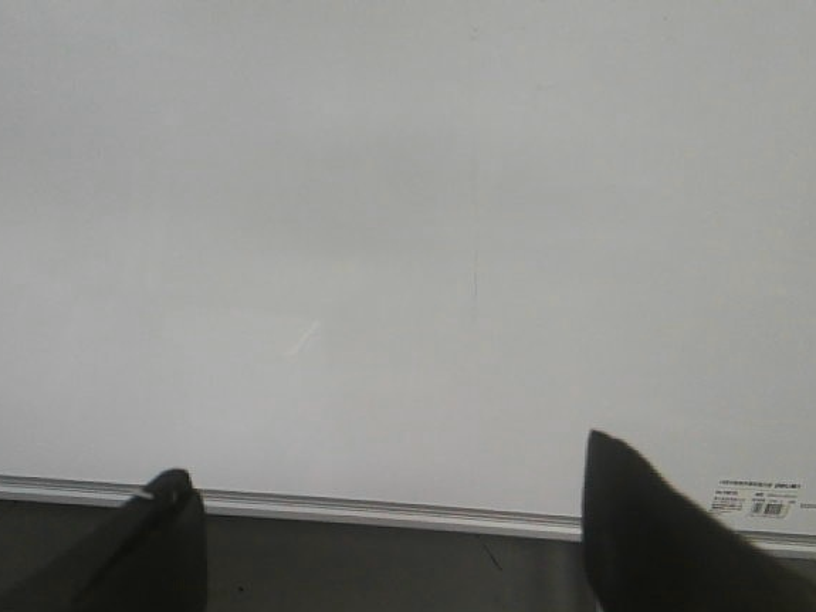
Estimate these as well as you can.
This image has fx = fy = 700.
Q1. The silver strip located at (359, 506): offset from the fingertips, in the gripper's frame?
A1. Left by 2.0 cm, down by 17.8 cm and forward by 25.7 cm.

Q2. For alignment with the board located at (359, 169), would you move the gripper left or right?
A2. Left.

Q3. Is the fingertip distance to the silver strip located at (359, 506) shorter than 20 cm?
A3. Nope.

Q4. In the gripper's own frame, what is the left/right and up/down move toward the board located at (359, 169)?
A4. Left by 1.6 cm and up by 2.5 cm.

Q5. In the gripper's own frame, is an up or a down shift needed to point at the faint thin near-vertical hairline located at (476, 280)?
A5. Down.

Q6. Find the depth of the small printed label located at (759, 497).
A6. 40.4 cm.

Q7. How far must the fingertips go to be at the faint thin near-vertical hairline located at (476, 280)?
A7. 23.9 cm.

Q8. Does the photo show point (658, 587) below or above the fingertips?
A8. Below.

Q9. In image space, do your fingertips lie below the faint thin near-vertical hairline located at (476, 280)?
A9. Yep.

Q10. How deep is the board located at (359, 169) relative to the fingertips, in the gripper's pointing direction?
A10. 22.7 cm.

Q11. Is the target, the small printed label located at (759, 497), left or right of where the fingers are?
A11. Right.

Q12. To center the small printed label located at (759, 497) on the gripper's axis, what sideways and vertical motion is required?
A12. Right by 21.0 cm and down by 16.4 cm.

